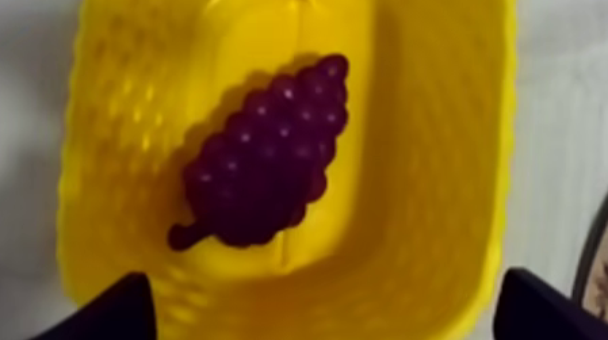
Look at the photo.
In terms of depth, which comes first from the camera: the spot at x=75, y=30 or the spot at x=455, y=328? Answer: The spot at x=455, y=328
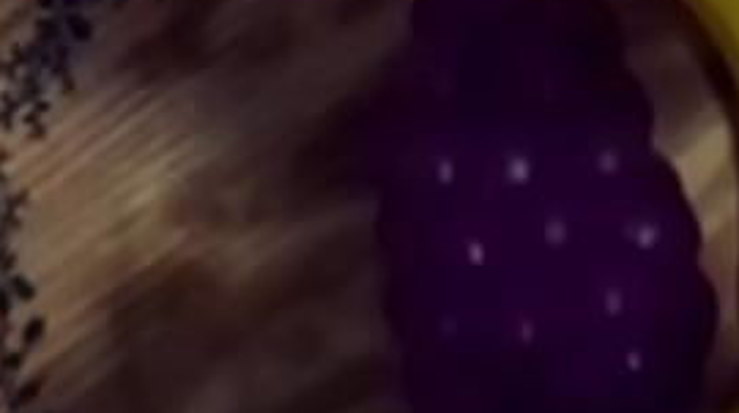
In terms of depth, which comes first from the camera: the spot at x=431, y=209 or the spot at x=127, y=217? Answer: The spot at x=431, y=209
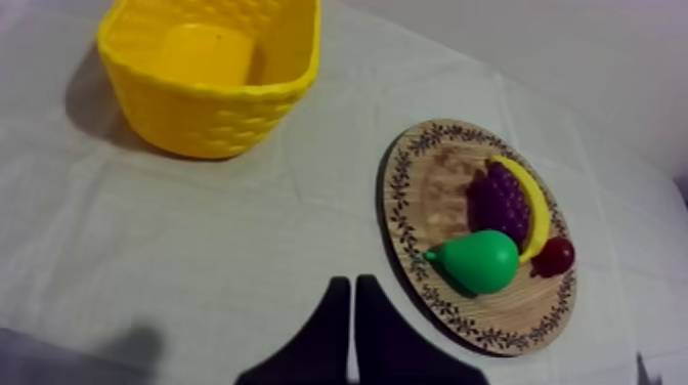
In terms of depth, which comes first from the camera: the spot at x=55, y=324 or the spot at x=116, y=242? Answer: The spot at x=55, y=324
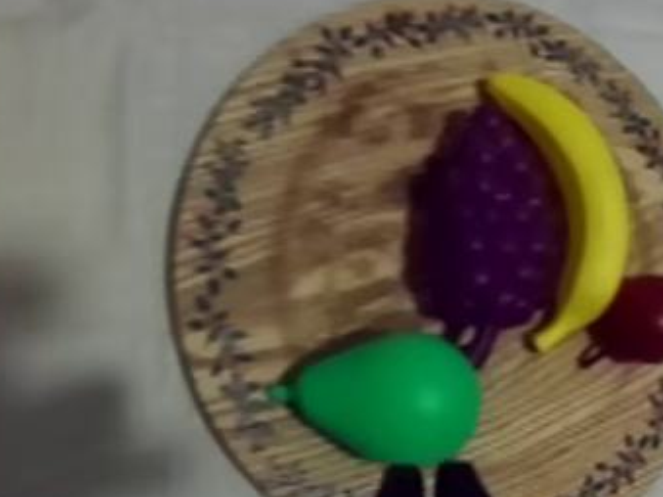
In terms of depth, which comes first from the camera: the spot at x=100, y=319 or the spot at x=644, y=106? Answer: The spot at x=100, y=319
